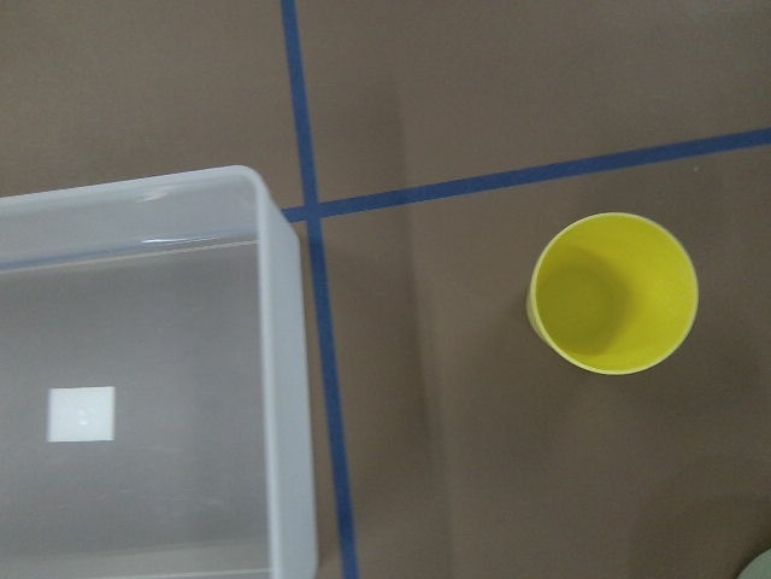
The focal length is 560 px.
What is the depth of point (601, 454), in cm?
33.6
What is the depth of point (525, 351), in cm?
34.6
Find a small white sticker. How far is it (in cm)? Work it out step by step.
Location: (81, 413)
Edges: (80, 389), (80, 440)
Size in the image = 440 - 389 = 51 px
True size ~ 3.3 cm
Distance from the camera = focal length * true size / size in the image = 560 * 3.3 / 51 = 36.2 cm
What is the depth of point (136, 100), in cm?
38.1
